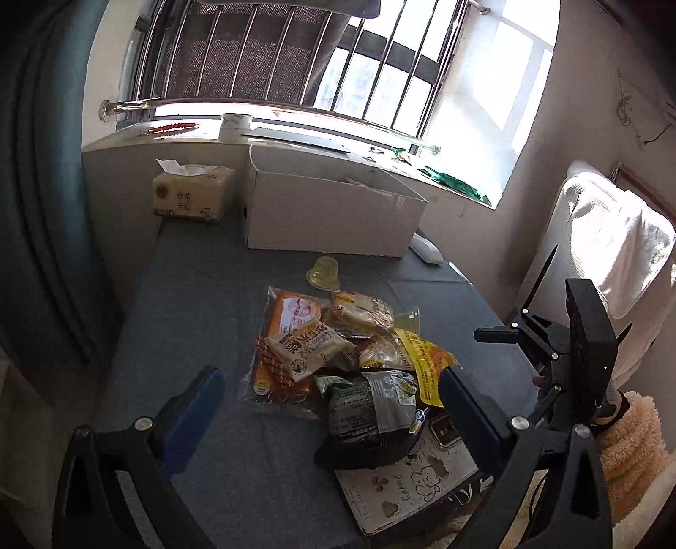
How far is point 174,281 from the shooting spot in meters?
0.28

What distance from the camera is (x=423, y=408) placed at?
0.599 feet

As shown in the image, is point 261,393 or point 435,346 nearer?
point 261,393

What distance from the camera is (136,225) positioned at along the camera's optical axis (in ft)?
1.52

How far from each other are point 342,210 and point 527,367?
397mm

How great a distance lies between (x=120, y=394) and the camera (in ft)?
0.51

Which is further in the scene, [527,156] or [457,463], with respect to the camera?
[527,156]

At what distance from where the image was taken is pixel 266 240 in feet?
1.21

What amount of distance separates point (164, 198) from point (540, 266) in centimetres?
106.6

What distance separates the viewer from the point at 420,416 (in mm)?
170

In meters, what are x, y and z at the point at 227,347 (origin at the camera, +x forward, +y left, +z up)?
(0.234, 0.102, -0.054)

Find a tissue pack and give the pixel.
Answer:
(192, 192)

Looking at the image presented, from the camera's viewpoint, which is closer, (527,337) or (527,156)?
(527,337)

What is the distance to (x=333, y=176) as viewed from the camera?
1.733 feet

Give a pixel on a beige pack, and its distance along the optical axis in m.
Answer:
[311, 346], 0.222 m

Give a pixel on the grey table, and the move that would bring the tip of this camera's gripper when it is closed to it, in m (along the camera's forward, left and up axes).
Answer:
[190, 321], offset (0.112, 0.149, 0.004)

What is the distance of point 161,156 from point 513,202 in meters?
1.02

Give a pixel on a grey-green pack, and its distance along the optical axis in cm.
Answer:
[372,406], 16.9 cm

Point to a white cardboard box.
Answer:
[334,211]

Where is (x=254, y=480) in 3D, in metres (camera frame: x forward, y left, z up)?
(0.149, 0.058, -0.139)

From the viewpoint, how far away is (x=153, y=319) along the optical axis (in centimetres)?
22.7

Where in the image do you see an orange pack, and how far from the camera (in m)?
(292,313), 0.277 m

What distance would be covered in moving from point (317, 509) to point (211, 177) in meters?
0.45
